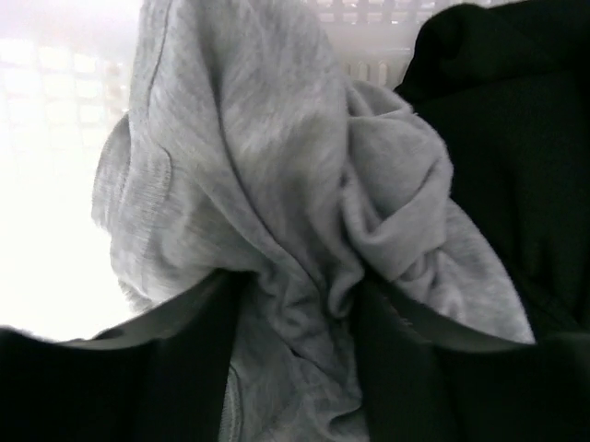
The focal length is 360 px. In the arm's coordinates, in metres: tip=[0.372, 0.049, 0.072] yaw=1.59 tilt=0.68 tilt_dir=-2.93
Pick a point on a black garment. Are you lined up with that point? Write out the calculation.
Black garment: at (499, 75)
Where the gripper would land if lowered straight down: (292, 268)
Error right in the image ≈ 0.074 m
Error up in the image ≈ 0.075 m
Image right, in the arm's axes = (cos(yaw), sin(yaw)) = (cos(1.59), sin(1.59)) = (-0.019, 1.000)
Image up, in the arm's axes = (-sin(yaw), cos(yaw)) = (-1.000, -0.019)
Move = error right × image right + error up × image up = 0.074 × (-0.019, 1.000) + 0.075 × (-1.000, -0.019) = (-0.076, 0.073) m
New position = tip + move = (0.372, 0.049) + (-0.076, 0.073) = (0.296, 0.122) m
Length of the move = √((-0.076)² + 0.073²) = 0.105 m
Lined up (within 0.02 m)? 0.105 ≥ 0.02, so no
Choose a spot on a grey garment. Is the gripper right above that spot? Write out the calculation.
Grey garment: at (251, 160)
Where the gripper would land if lowered straight down: (292, 268)
Error right in the image ≈ -0.006 m
Error up in the image ≈ 0.045 m
Image right, in the arm's axes = (cos(yaw), sin(yaw)) = (cos(1.59), sin(1.59)) = (-0.019, 1.000)
Image up, in the arm's axes = (-sin(yaw), cos(yaw)) = (-1.000, -0.019)
Move = error right × image right + error up × image up = -0.006 × (-0.019, 1.000) + 0.045 × (-1.000, -0.019) = (-0.045, -0.007) m
New position = tip + move = (0.372, 0.049) + (-0.045, -0.007) = (0.327, 0.042) m
Length of the move = √((-0.045)² + (-0.007)²) = 0.046 m
Lined up (within 0.02 m)? 0.046 ≥ 0.02, so no
